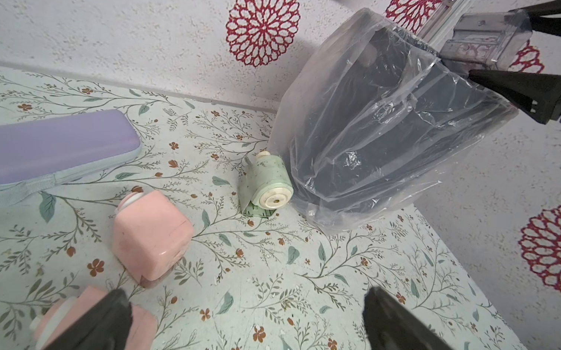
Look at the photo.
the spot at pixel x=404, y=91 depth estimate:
0.30 meters
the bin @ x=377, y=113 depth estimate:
0.32 meters
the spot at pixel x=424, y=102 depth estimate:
0.30 meters
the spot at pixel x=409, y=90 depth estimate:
0.30 meters
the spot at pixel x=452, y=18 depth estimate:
0.65 meters
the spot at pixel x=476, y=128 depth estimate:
0.31 meters
